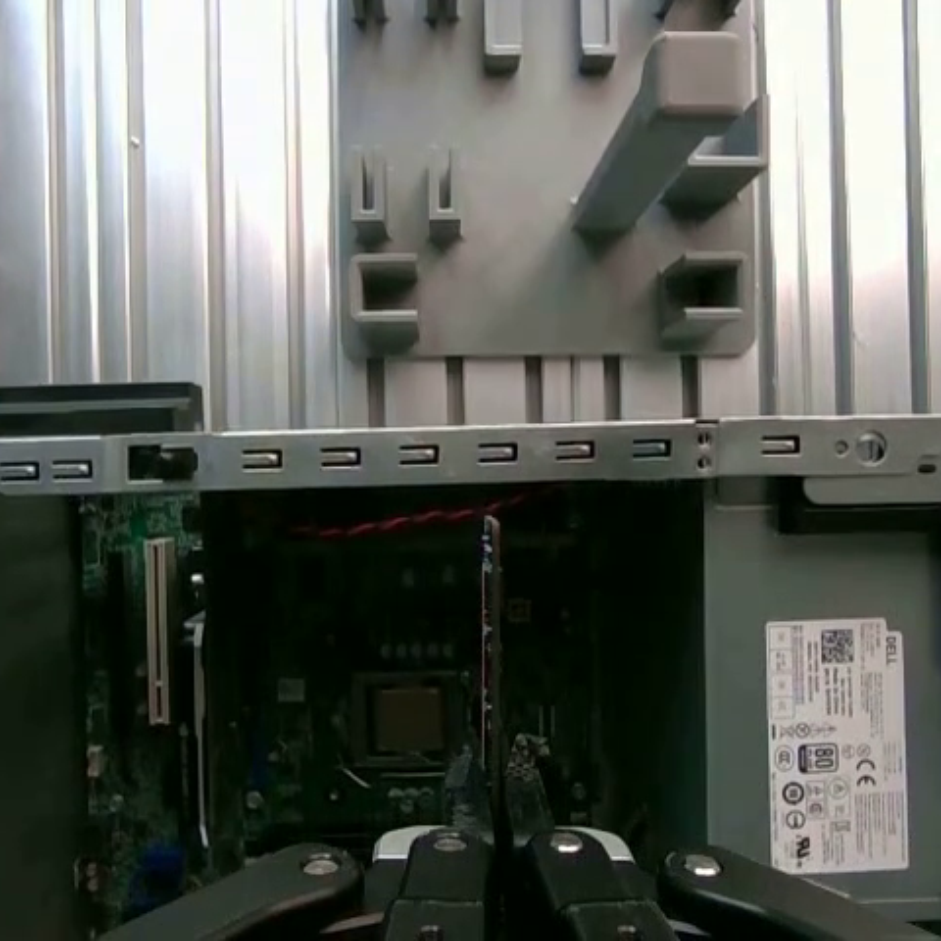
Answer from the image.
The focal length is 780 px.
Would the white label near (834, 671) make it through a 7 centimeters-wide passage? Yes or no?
yes
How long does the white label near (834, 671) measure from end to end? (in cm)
around 7.7 centimeters
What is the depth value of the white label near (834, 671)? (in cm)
around 23.5 centimeters
